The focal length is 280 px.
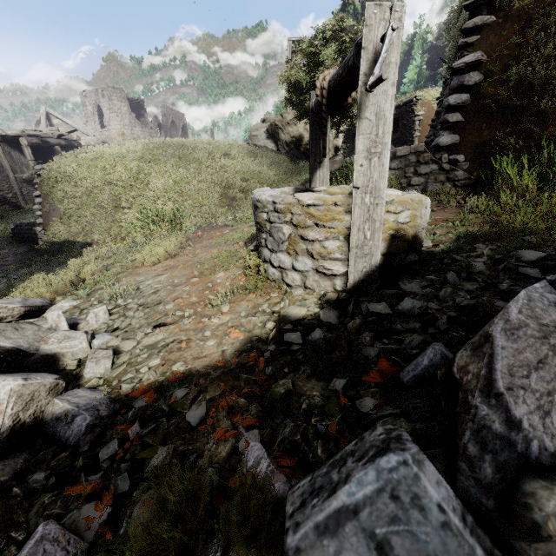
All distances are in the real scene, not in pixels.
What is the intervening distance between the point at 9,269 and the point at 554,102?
13.8m

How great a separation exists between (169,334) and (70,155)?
1179 centimetres

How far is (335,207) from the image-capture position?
2.41 meters

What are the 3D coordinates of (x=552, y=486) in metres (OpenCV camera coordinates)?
(0.80, 0.61, 0.81)

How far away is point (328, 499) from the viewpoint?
0.72 meters

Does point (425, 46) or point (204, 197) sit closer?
point (204, 197)

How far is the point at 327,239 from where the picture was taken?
99.7 inches

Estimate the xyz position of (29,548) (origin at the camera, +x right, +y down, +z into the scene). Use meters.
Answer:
(-1.01, 1.10, 1.13)

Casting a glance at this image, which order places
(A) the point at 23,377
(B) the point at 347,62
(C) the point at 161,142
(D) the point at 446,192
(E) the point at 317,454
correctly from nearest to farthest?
(E) the point at 317,454 < (A) the point at 23,377 < (B) the point at 347,62 < (D) the point at 446,192 < (C) the point at 161,142

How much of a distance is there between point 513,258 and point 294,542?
117 inches

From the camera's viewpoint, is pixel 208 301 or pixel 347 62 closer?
pixel 347 62

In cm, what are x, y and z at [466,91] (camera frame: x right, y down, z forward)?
(302, -298, 444)

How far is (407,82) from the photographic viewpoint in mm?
29266

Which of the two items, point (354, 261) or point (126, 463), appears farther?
point (354, 261)

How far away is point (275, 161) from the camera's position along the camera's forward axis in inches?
520

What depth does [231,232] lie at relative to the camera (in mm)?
5738

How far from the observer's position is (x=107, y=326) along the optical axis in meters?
3.13

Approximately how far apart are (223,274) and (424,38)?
4587 centimetres

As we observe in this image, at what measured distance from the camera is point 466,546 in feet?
2.01

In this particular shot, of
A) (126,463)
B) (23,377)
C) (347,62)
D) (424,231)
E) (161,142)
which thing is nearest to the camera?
(126,463)

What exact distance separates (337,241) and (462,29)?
4.55 m

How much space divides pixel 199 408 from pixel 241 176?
936 centimetres

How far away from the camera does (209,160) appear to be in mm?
9766
